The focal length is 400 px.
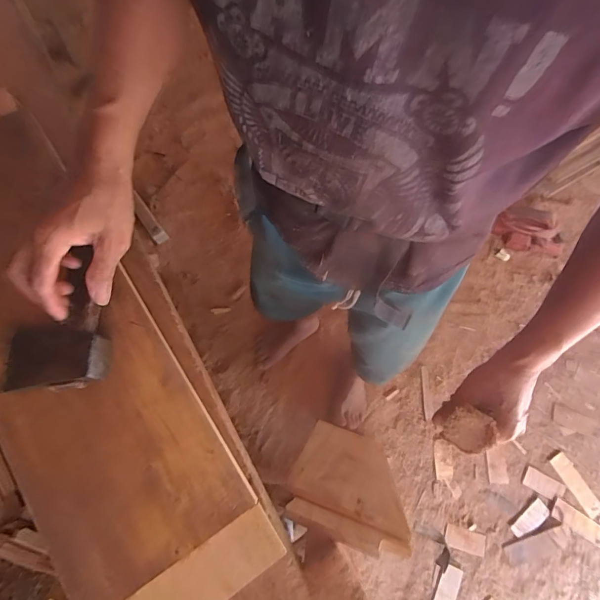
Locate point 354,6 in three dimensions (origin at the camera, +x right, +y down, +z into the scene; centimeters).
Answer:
(2.4, -12.9, 17.4)

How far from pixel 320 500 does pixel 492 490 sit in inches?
30.88

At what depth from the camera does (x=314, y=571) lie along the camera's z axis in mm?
440

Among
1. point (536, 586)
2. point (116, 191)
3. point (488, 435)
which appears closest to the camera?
point (116, 191)

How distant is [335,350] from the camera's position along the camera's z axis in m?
1.24

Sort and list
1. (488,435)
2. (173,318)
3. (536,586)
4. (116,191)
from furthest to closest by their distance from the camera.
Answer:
1. (536,586)
2. (173,318)
3. (488,435)
4. (116,191)

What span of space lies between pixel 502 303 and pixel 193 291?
1016 mm

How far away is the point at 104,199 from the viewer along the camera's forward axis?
34.9 cm

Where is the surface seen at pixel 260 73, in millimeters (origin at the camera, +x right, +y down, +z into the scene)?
(-23, -134, 234)

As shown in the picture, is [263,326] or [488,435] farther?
[263,326]

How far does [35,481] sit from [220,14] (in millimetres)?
446

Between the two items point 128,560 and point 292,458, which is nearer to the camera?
point 128,560

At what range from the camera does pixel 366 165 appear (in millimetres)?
244

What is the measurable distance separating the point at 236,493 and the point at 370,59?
1.310 feet

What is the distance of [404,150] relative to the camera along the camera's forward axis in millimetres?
233

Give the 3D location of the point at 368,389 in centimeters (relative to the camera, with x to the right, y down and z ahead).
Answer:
(20.4, 26.4, 117.1)

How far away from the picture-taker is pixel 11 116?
532 mm

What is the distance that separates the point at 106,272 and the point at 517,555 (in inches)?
49.25

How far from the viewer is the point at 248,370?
118.0 centimetres

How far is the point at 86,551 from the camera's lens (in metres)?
0.38

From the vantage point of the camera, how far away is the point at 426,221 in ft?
0.93

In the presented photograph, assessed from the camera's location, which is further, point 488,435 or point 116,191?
point 488,435

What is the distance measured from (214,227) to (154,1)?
98.5 cm
